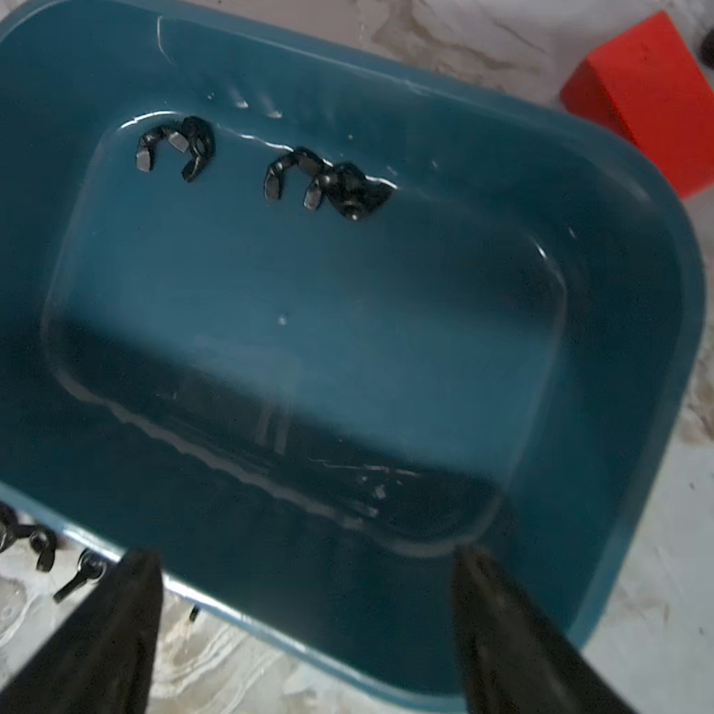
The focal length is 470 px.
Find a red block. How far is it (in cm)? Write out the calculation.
Position in the image: (639, 88)
Endpoints: (606, 43), (694, 192)
Size in pixels = √((694 - 606)² + (192 - 43)²) = 173 px
Physical size ≈ 5.6 cm
Distance from the camera = focal length · physical size / size in pixels = 470 · 5.6 / 173 = 15.2 cm
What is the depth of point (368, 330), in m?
0.199
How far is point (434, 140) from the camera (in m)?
0.163
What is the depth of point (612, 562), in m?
0.125
